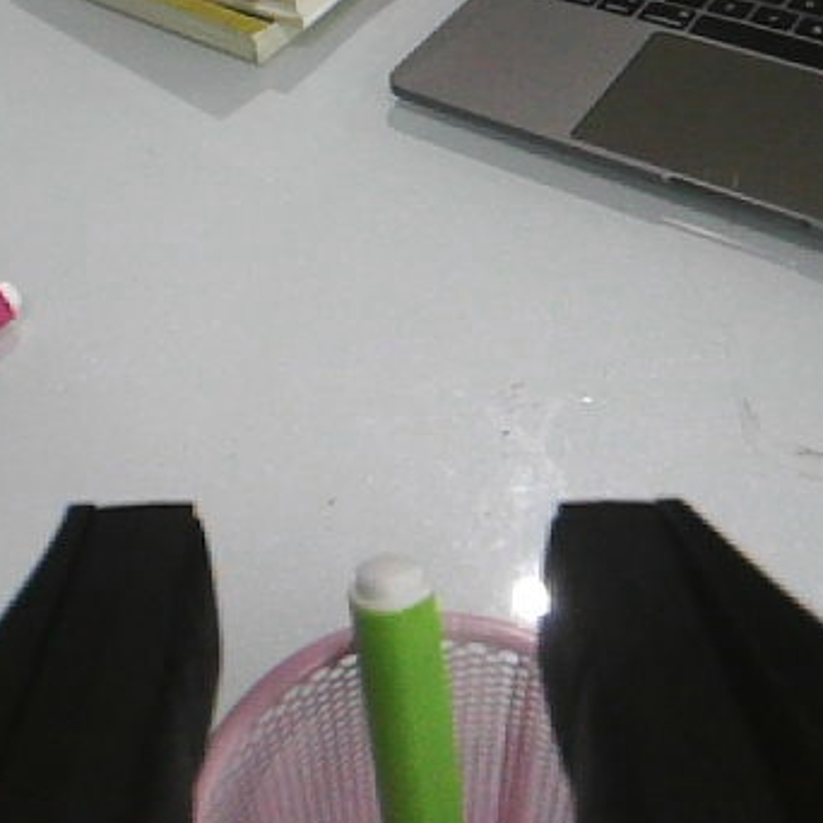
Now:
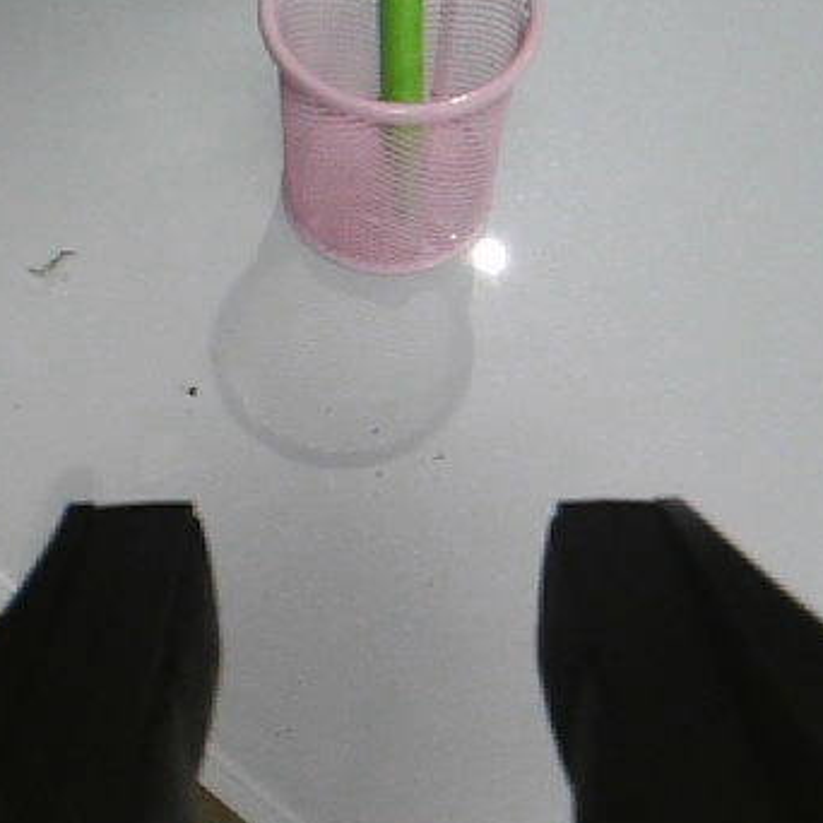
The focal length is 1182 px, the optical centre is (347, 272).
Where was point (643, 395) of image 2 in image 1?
out of view
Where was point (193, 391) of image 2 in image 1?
out of view
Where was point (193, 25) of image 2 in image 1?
hidden
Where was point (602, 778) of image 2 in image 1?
on the gripper
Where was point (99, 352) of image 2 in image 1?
out of view
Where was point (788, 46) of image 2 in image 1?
out of view
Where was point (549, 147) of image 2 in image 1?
out of view
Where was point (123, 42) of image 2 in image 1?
out of view
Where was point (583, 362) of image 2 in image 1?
out of view
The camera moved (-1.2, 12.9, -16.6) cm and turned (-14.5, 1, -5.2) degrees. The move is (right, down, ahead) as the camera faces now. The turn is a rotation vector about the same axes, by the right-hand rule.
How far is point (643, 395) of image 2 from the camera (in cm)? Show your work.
Same point in image 1: out of view, so can't triangulate
Estimated depth ≈ 41.1 cm
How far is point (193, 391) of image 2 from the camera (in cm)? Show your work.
Same point in image 1: out of view, so can't triangulate
Estimated depth ≈ 40.9 cm
